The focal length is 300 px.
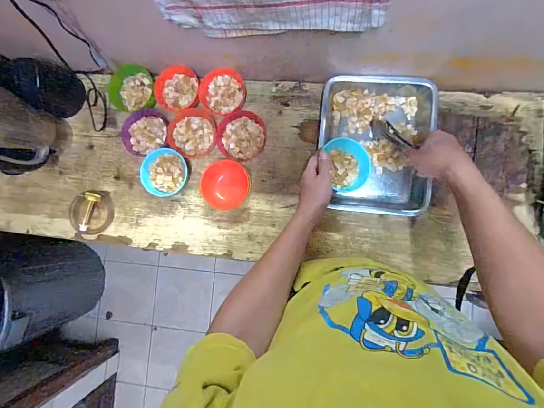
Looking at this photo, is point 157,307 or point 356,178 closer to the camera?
point 356,178

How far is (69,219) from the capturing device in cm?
74.9

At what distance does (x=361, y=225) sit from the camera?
680mm

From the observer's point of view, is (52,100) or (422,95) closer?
(422,95)

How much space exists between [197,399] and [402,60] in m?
0.66

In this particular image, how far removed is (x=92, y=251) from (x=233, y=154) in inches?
45.25

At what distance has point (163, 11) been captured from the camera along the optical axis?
502 millimetres

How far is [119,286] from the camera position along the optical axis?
4.945 ft

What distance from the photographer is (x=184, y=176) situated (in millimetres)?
703

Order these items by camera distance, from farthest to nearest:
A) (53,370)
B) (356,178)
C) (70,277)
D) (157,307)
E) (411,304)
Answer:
(157,307) → (70,277) → (53,370) → (356,178) → (411,304)

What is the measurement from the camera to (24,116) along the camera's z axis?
0.71 meters

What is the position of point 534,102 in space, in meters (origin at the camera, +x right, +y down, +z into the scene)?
(0.570, -0.222, 0.645)

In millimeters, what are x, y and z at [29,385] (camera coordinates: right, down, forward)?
(-863, 645, 1056)

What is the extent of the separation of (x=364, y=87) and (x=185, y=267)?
1.20 metres

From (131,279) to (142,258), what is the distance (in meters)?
0.12

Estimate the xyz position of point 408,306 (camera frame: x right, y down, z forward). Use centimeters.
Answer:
(15.3, 11.5, 33.2)

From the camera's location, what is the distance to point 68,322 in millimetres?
1321

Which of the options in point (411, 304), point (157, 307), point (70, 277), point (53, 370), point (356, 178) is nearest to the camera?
point (411, 304)

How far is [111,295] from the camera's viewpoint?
1501 mm

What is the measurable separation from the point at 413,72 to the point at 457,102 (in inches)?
5.41

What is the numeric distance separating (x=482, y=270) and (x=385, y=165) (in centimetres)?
34.0

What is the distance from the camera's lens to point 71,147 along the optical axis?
0.79 meters

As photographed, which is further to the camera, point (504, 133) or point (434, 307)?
point (504, 133)
